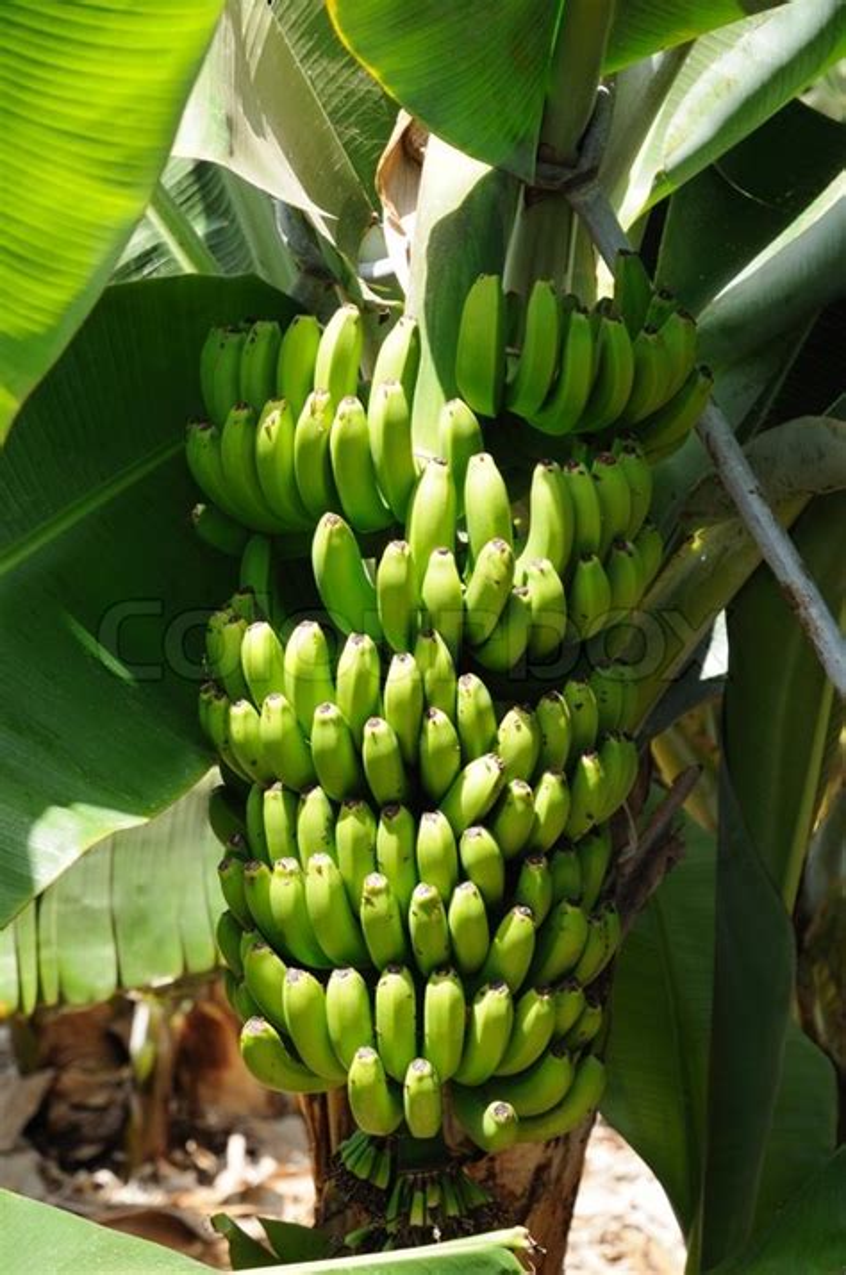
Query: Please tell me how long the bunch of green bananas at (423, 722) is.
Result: 0.88 meters
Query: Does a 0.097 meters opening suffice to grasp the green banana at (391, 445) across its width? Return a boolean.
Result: true
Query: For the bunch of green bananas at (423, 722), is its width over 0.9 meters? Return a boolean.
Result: false
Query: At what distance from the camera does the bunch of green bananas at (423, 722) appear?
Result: 2.41 meters
